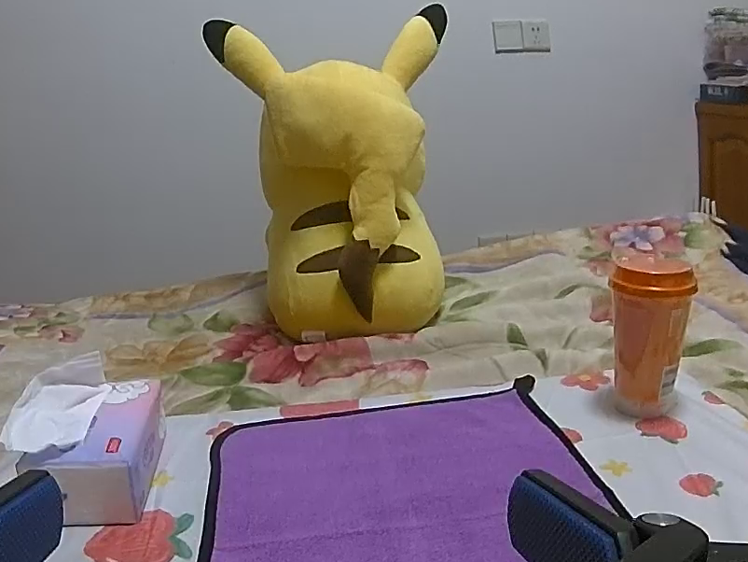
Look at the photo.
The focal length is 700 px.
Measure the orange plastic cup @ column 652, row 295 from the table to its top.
13.7cm

